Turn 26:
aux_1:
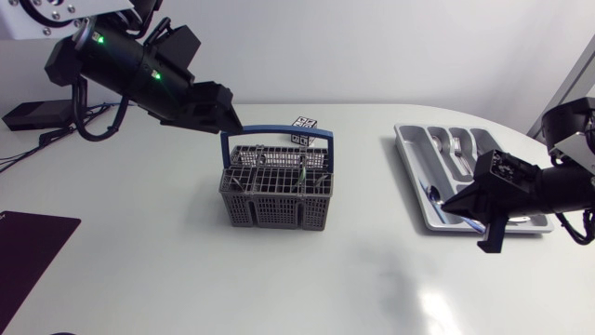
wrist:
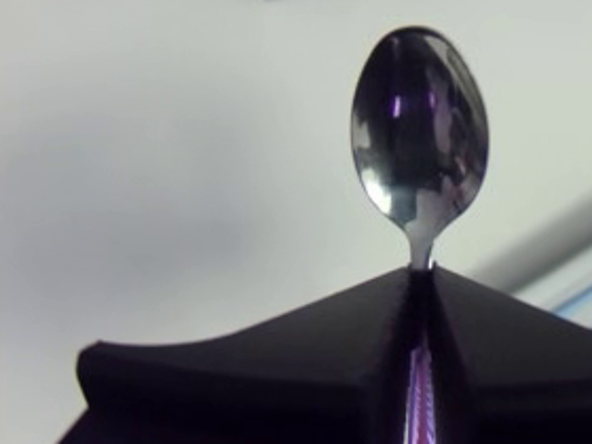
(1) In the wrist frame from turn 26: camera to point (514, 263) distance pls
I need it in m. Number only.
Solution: 0.242
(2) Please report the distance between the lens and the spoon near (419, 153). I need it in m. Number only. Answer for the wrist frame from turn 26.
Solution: 0.089
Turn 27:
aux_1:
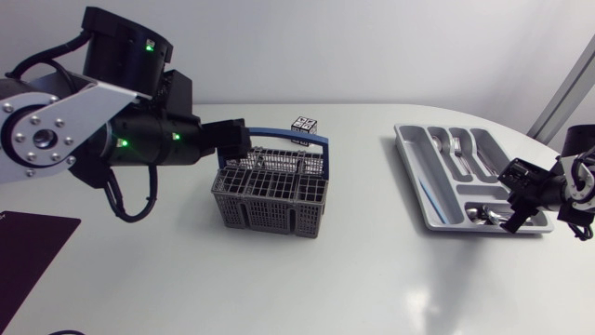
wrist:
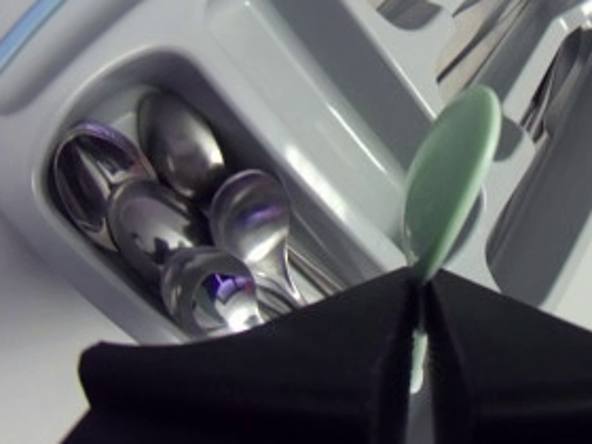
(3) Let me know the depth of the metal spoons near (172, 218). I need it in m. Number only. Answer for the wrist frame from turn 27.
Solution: 0.147
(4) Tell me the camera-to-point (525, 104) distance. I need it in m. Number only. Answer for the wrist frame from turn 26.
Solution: 0.269
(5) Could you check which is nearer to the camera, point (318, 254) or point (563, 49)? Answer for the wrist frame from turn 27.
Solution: point (318, 254)
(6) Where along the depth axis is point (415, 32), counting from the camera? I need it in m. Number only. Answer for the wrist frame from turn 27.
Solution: 0.154
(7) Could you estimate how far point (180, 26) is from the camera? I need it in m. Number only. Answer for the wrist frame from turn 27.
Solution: 0.123
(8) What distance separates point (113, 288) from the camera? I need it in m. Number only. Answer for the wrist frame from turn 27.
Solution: 0.125
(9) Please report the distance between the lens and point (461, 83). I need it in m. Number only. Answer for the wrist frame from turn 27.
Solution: 0.226
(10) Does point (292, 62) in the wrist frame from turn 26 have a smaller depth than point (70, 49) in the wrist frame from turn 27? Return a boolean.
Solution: False
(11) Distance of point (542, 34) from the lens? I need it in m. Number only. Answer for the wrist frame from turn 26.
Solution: 0.285
